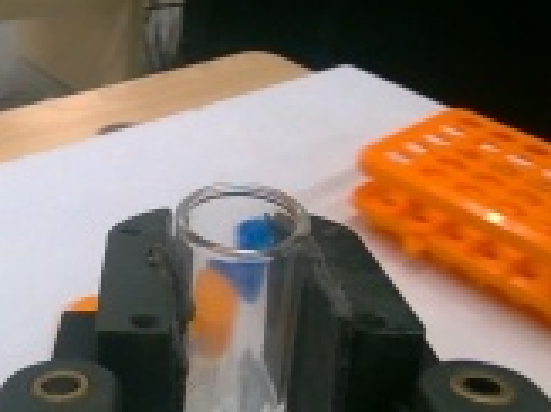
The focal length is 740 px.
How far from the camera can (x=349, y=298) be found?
8.9 cm

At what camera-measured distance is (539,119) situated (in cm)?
123.4

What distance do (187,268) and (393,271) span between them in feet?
1.129

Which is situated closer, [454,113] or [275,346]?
[275,346]

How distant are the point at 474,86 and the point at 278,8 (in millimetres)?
446

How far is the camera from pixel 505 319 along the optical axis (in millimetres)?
412

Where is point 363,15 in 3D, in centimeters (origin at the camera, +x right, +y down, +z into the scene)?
(15.4, -35.1, 143.7)

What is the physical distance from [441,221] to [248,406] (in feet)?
1.180

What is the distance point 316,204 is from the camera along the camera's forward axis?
480 millimetres

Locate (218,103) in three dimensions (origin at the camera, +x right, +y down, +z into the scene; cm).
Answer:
(-4.7, -8.1, 58.9)

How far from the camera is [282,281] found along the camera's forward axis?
0.311ft

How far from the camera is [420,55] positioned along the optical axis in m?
1.371

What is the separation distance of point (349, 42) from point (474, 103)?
286 mm

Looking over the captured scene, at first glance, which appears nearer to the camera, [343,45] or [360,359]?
[360,359]

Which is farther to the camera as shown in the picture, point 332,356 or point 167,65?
point 167,65

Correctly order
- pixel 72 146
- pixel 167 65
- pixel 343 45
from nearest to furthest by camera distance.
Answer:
pixel 72 146 < pixel 343 45 < pixel 167 65

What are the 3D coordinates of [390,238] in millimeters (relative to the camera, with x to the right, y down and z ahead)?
(67, 20, 458)

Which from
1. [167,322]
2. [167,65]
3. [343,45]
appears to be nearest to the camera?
[167,322]

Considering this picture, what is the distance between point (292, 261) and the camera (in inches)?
3.76

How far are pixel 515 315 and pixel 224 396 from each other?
350mm

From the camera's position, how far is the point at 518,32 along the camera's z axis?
1.234 metres

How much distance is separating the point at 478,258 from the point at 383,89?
0.280 m

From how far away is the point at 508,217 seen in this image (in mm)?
406
